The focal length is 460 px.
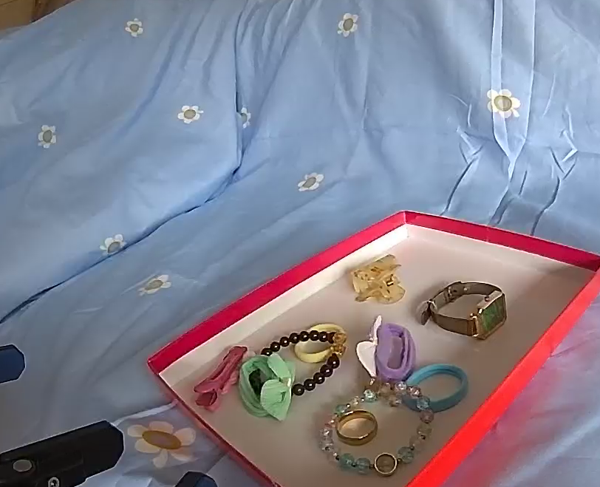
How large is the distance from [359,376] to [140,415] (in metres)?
0.153

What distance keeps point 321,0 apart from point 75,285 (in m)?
0.646

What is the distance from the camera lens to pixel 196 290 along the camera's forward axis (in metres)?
0.503

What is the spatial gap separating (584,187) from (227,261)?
0.443 meters

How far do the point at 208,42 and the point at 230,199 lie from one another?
40.8 cm

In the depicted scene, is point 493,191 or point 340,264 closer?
point 340,264

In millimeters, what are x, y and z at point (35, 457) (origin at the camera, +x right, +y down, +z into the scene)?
(-92, 62, 120)

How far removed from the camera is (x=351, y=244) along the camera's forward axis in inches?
16.29

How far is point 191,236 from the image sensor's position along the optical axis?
0.697 m

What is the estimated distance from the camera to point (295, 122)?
837 millimetres

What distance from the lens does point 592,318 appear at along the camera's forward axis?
27.1 centimetres

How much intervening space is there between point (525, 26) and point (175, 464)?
26.24 inches

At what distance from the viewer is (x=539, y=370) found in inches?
9.26

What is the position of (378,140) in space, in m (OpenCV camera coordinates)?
(0.115, -0.163, 0.691)

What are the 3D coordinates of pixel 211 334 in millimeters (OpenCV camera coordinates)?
(-68, 66, 336)

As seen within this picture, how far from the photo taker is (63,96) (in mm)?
792

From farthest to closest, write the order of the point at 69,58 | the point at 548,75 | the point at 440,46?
the point at 69,58
the point at 440,46
the point at 548,75

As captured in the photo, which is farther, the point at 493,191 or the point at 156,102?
the point at 156,102

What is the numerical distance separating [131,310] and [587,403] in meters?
0.470

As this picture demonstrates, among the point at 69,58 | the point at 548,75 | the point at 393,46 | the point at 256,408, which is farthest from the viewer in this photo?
the point at 69,58

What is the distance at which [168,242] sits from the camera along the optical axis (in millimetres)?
697

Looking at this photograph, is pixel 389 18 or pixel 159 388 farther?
pixel 389 18

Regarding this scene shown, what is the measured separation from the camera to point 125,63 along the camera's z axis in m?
0.887
